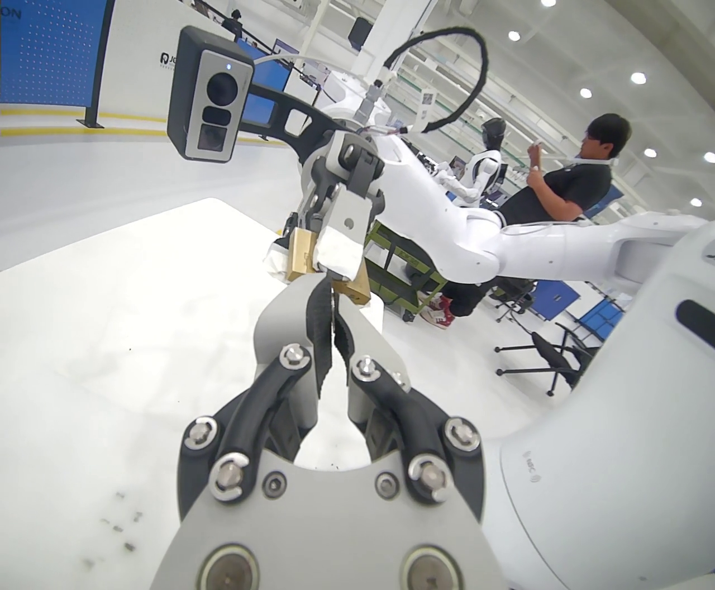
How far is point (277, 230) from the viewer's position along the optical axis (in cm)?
224.3

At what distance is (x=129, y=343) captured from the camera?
349 mm

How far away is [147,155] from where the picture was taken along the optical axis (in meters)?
1.960

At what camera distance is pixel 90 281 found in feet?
1.245

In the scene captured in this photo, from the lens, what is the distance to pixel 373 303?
0.776 metres

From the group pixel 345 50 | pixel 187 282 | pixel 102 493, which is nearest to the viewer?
pixel 102 493

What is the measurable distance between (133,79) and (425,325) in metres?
3.082

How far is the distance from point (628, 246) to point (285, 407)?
0.530m

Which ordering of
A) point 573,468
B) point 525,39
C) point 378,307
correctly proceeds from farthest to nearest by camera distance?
point 525,39
point 378,307
point 573,468

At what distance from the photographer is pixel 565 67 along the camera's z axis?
11.596 ft

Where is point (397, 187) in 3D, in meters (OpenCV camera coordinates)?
(0.081, -0.150, 0.359)

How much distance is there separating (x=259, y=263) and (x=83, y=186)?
1.509 m

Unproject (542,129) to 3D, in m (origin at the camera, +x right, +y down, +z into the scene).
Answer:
(3.493, -2.880, 4.307)

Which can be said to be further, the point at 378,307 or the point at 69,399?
the point at 378,307

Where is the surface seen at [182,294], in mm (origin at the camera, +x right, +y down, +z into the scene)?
(-268, -7, 455)

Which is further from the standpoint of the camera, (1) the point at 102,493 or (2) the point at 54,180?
(2) the point at 54,180

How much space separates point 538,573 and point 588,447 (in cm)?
14.6

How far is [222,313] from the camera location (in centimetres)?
47.1

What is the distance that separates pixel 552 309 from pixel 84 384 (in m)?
5.405

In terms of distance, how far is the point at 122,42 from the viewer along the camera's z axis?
165.9 cm

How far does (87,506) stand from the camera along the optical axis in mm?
216

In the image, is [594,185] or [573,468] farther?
[594,185]

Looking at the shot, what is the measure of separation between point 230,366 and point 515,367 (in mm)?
3026
